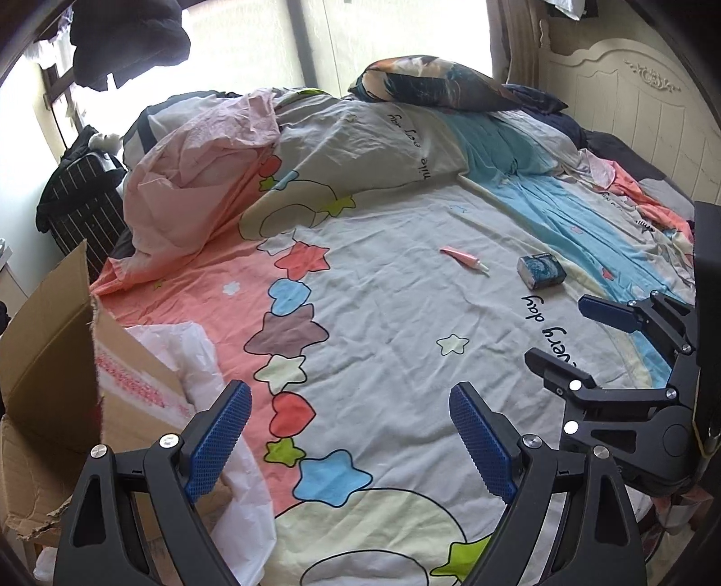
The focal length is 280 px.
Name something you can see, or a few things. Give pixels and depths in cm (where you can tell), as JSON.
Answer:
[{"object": "small blue patterned box", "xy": [540, 271], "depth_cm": 29.7}, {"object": "open cardboard box", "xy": [50, 374]}, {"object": "small pink tube", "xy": [464, 260], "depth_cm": 34.4}, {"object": "white plastic bag", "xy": [197, 363], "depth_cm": 26.3}, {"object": "headboard", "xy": [631, 90]}, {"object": "dark pillow", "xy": [433, 81], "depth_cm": 43.9}]

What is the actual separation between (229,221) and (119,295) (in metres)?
0.281

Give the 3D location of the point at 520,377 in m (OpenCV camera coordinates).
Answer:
(0.172, 0.069, 0.237)

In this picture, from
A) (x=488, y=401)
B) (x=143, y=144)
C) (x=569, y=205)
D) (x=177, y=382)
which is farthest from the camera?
(x=569, y=205)

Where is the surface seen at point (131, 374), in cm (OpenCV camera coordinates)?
(-17.0, 5.1, 16.3)

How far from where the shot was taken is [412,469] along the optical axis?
20.7 cm

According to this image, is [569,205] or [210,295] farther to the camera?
[569,205]

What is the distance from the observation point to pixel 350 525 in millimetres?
182

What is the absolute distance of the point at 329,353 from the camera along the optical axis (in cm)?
29.2

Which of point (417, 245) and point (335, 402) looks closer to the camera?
point (335, 402)

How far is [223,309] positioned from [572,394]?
0.384 m

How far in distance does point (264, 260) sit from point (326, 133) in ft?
0.889

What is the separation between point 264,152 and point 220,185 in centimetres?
10.2

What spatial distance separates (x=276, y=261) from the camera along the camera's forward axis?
1.318ft

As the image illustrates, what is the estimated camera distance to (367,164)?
0.442 m

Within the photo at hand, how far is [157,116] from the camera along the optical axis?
0.368 m

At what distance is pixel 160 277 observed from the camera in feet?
1.383

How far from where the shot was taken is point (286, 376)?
0.917 ft
